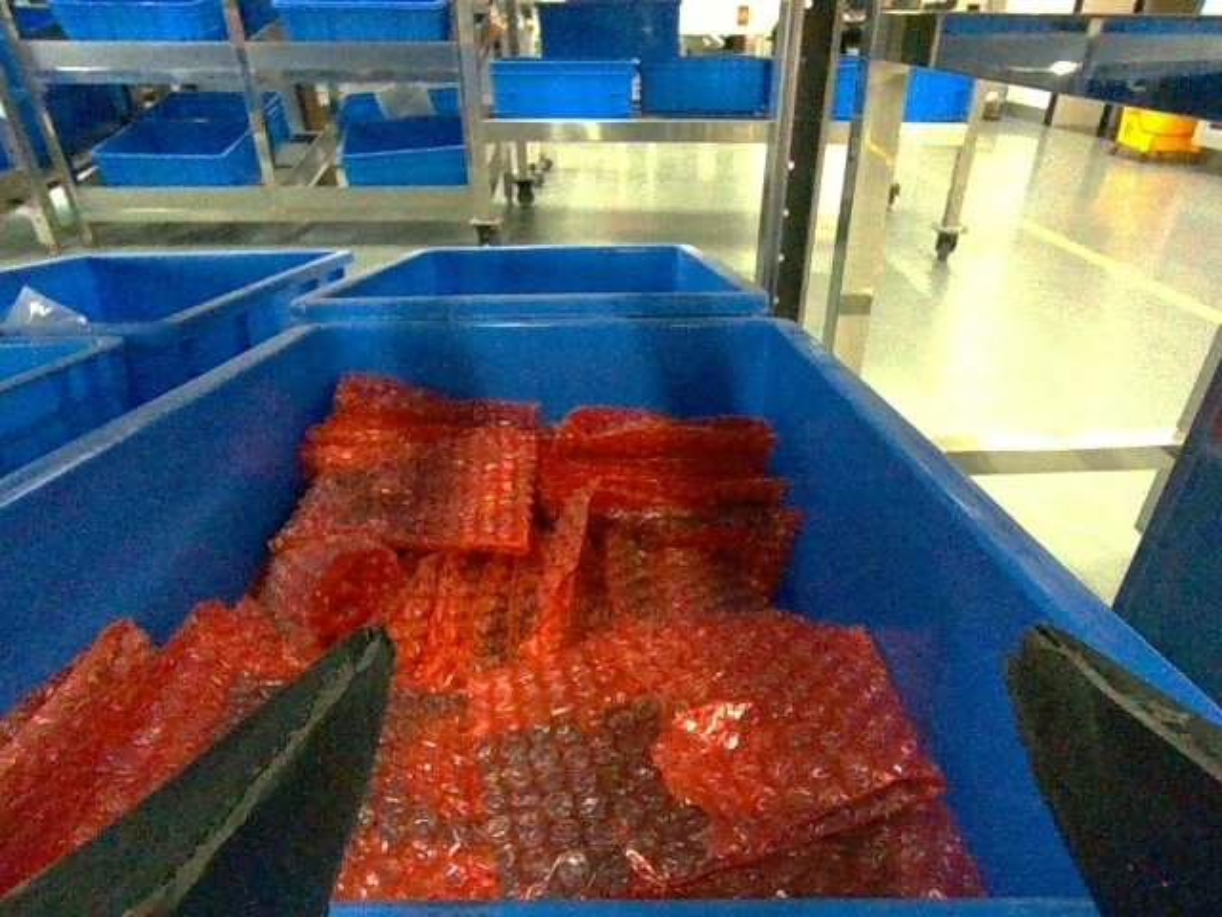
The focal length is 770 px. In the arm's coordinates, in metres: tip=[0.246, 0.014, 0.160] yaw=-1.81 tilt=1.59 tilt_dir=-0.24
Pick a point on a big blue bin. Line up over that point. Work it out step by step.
Big blue bin: at (927, 577)
Going straight down, the gripper lands: below the image
Gap right in the image ≈ 0.096 m
Gap up in the image ≈ 0.144 m
Image right, in the arm's axes = (cos(yaw), sin(yaw)) = (cos(-1.81), sin(-1.81)) = (-0.237, -0.972)
Image up, in the arm's axes = (-sin(yaw), cos(yaw)) = (0.972, -0.237)
Move = gap right × image right + gap up × image up = 0.096 × (-0.237, -0.972) + 0.144 × (0.972, -0.237) = (0.117, -0.127) m
Target = tip + move = (0.246, 0.014) + (0.117, -0.127) = (0.363, -0.113) m
Distance to move = √(0.117² + (-0.127)²) = 0.173 m
Already lined up (within 0.02 m)? 0.173 ≥ 0.02, so no
